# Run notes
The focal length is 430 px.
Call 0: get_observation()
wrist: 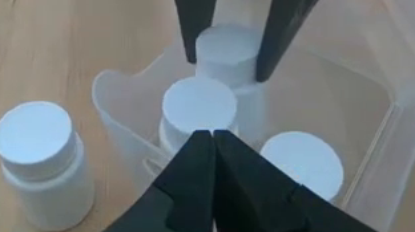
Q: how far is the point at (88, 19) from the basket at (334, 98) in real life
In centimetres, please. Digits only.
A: 20.2
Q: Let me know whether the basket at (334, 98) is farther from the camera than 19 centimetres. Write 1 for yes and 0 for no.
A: 1
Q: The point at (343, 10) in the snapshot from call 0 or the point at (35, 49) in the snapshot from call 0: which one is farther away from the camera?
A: point at (343, 10) in the snapshot from call 0
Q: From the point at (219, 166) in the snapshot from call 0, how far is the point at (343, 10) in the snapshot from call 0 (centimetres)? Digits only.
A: 32.6
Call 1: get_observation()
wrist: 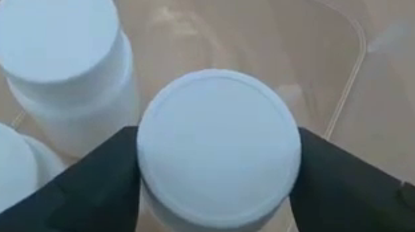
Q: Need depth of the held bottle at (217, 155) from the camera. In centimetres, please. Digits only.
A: 9.5
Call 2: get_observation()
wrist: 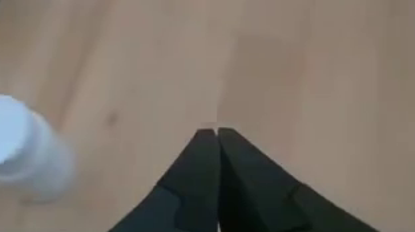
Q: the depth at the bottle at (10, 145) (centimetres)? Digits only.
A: 19.2
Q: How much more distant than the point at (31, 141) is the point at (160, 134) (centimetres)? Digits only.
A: 6.8
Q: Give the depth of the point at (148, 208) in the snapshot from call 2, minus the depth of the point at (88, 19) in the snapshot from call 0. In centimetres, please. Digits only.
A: -27.8
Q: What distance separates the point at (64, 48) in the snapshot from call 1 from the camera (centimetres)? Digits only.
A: 11.4
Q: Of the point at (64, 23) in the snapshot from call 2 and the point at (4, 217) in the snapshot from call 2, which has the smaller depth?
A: point at (4, 217) in the snapshot from call 2
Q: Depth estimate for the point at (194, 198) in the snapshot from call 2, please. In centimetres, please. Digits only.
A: 7.2
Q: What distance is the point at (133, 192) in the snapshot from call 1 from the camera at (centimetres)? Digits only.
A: 9.3
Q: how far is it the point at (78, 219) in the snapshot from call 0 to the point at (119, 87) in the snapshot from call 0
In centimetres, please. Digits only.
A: 10.0
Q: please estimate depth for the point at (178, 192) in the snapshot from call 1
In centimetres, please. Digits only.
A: 9.2
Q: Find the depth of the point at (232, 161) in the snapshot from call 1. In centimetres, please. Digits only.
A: 9.5
